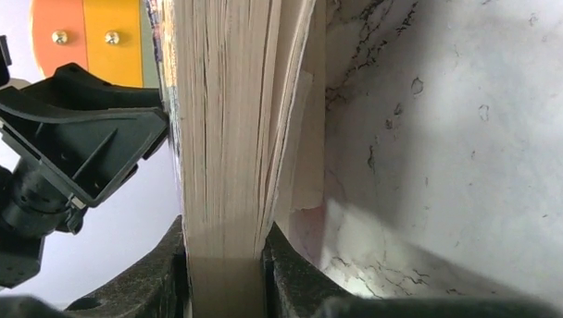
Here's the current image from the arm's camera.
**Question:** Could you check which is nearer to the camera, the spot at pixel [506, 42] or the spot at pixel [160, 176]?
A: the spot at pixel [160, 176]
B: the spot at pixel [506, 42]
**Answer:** B

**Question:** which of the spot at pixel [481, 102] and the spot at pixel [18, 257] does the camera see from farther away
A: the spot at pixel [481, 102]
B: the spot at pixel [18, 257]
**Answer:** B

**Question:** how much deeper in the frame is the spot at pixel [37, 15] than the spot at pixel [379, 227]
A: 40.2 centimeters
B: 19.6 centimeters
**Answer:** A

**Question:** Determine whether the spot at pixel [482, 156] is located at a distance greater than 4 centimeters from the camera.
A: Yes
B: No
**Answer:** A

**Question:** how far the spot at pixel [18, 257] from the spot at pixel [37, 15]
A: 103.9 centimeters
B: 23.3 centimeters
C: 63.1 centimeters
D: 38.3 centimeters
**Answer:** D

